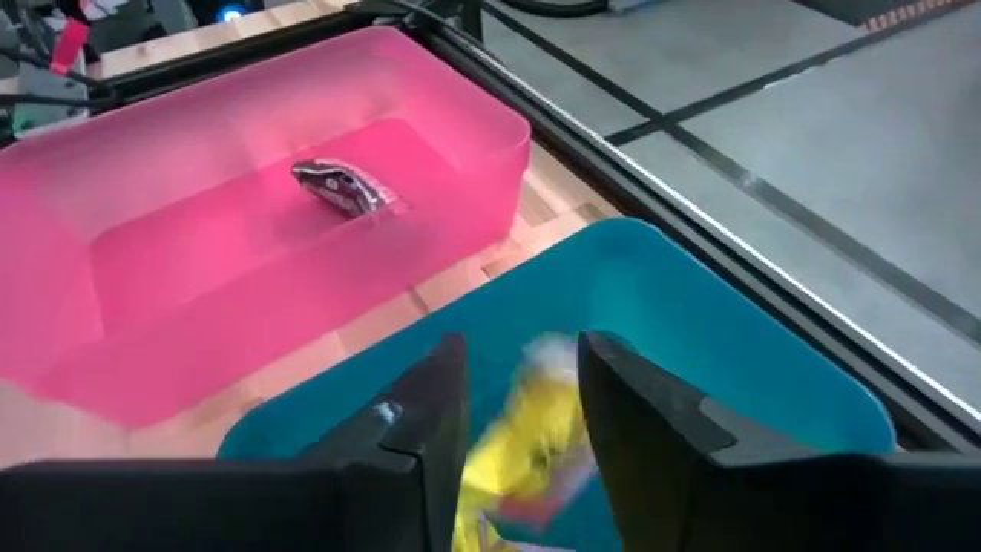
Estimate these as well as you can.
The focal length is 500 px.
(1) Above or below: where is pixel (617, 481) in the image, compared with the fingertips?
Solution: Pixel (617, 481) appears below the fingertips in the image.
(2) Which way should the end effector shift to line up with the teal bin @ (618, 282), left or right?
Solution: Right, no doubt.
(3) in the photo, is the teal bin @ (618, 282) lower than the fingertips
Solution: No.
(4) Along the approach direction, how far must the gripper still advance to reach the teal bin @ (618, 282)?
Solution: 4.7 in.
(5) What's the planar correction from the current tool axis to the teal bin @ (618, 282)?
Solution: Shift 1.9 in right and 1.2 in down.
